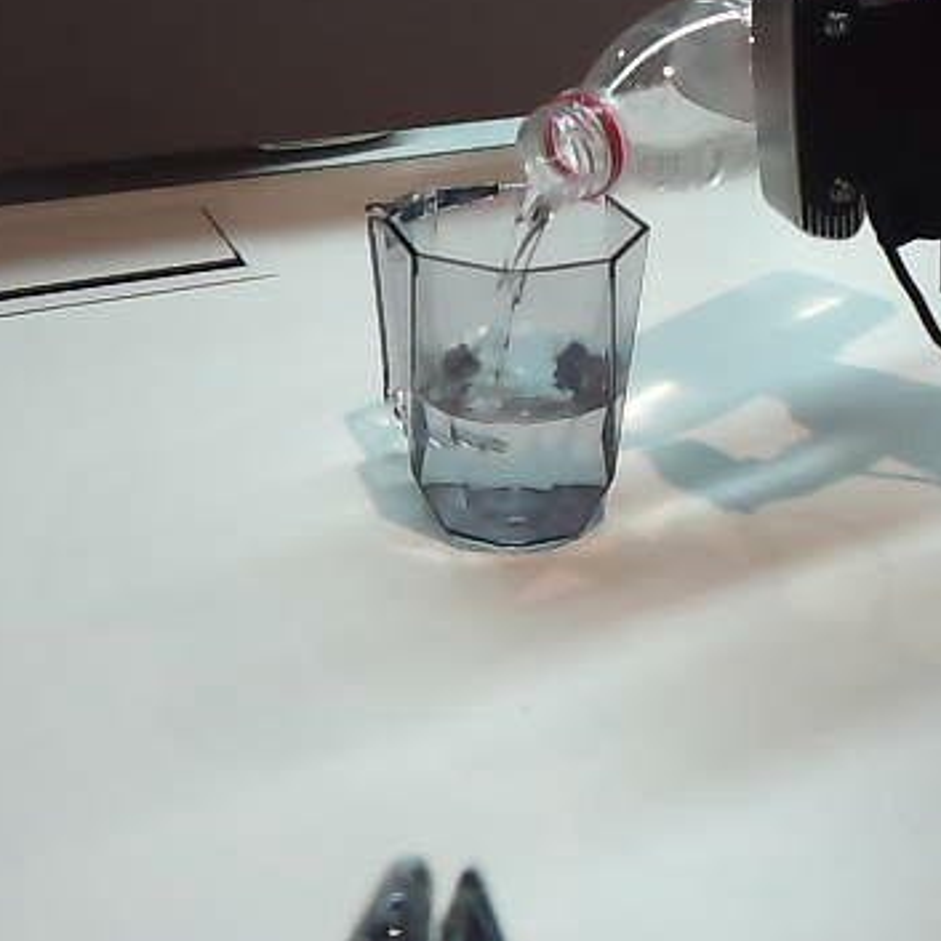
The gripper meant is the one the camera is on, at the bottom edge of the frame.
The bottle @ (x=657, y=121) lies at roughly 0.376 metres from the camera.
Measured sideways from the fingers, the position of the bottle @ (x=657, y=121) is 0.037 metres right.
